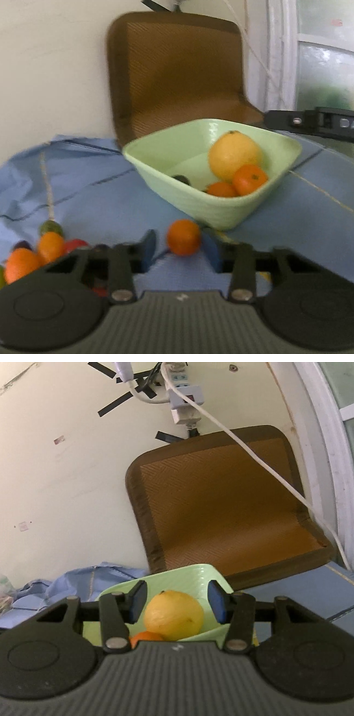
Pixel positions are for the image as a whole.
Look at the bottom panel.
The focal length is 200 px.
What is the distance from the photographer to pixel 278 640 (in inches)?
2.10

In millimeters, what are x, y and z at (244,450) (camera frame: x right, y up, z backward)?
(138, 182, -372)

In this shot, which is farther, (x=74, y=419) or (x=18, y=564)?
(x=18, y=564)

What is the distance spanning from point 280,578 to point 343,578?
0.351 feet

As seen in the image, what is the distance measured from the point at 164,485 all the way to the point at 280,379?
1.312 ft

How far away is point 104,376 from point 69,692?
0.57 meters

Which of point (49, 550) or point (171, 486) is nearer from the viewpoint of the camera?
point (171, 486)

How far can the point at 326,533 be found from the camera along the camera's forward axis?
368 millimetres

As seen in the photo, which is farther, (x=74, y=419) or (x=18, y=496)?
(x=18, y=496)

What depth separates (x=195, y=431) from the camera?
0.39 metres

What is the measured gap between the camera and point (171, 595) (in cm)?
20.9

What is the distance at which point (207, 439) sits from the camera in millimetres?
371

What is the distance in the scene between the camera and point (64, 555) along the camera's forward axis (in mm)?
474

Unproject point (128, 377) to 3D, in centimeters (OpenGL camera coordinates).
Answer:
(-8.9, 29.4, -27.5)

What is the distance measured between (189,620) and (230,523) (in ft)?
0.89

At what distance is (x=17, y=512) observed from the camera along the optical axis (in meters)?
0.45

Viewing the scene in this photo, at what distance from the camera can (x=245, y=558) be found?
1.252ft
